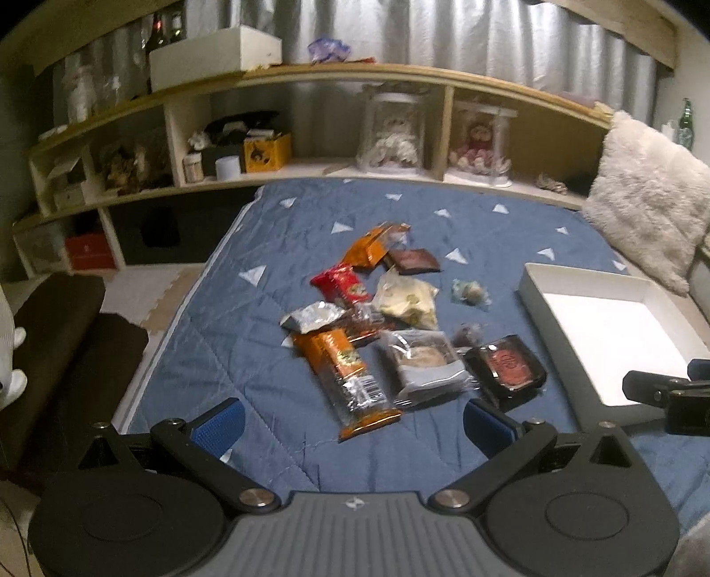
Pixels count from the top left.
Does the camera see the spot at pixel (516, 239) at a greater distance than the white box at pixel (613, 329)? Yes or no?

Yes

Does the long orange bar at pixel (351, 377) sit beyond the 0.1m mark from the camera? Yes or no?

Yes

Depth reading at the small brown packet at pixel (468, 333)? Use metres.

0.366m

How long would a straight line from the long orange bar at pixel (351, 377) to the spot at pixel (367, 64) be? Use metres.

0.670m

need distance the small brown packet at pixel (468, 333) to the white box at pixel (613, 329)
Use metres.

0.282m

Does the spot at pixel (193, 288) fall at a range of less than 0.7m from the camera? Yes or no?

Yes

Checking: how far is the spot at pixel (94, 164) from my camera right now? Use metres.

0.805m

